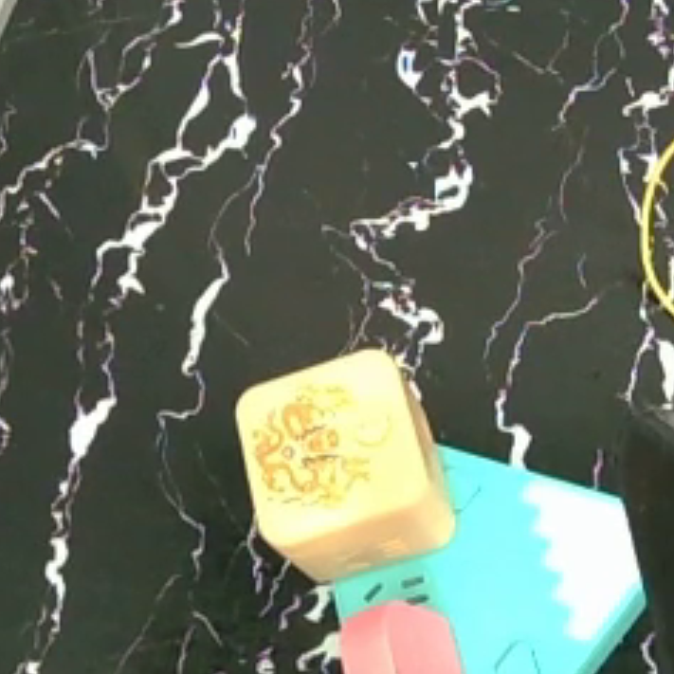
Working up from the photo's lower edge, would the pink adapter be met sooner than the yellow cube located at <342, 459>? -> Yes.
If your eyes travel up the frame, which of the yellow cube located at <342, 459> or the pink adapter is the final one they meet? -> The yellow cube.
